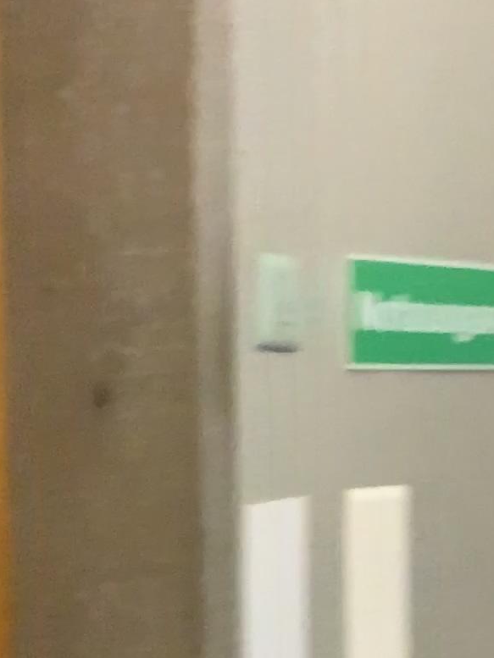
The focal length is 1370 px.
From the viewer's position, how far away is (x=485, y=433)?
1.59m

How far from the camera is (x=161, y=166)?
1.12 meters

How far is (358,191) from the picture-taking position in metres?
1.44

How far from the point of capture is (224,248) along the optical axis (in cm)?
109

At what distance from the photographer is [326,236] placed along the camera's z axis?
55.5 inches

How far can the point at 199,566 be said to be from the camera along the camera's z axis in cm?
108

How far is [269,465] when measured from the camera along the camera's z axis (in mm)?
1315

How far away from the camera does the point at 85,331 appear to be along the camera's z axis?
111cm

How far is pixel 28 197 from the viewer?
1127 mm
